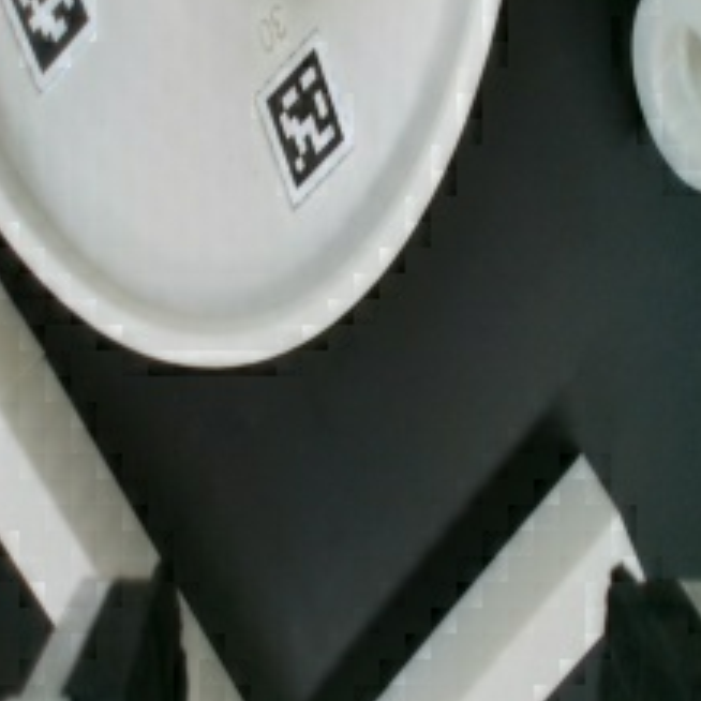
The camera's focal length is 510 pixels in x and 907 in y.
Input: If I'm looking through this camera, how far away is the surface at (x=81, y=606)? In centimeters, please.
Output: Maybe 7.6 centimeters.
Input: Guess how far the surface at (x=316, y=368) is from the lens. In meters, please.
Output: About 0.197 meters from the camera.
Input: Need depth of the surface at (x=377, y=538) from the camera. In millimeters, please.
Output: The surface at (x=377, y=538) sits about 210 millimeters away.
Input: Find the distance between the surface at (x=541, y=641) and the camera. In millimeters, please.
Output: Depth: 186 millimeters.
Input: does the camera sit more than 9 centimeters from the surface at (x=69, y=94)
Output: yes
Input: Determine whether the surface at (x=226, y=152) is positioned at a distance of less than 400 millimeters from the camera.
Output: yes
